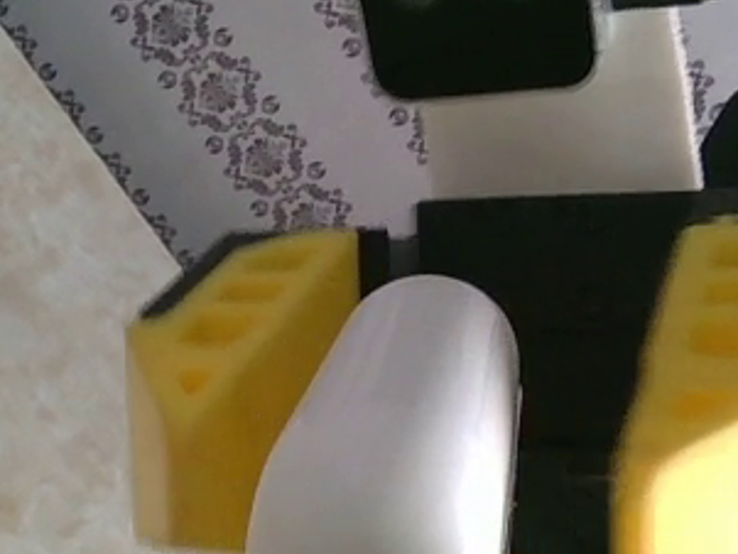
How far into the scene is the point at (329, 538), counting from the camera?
7.3 centimeters
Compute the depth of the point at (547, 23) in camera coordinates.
16.6 centimeters
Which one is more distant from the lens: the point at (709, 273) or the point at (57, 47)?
the point at (57, 47)
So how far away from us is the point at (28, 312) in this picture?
53.8 centimeters
